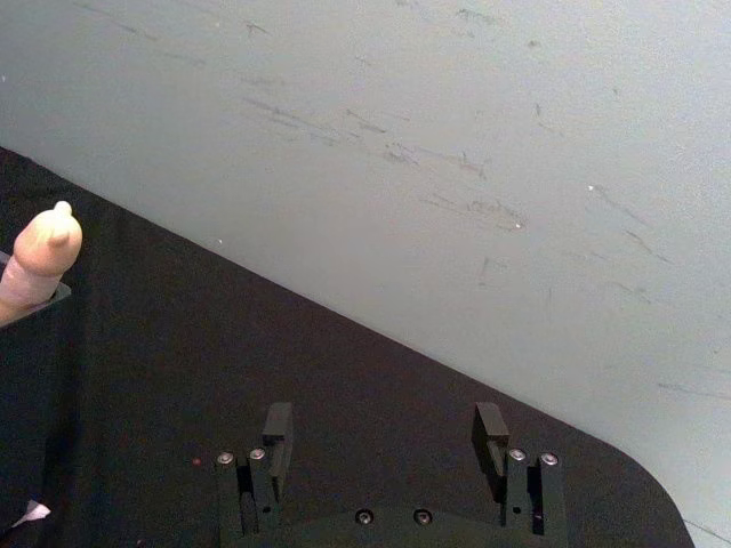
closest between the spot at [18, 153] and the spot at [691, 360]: spot at [691, 360]
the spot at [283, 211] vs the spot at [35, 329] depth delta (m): 0.286
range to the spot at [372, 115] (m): 0.384
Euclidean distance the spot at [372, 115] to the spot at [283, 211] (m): 0.126
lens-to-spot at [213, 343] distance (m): 0.358
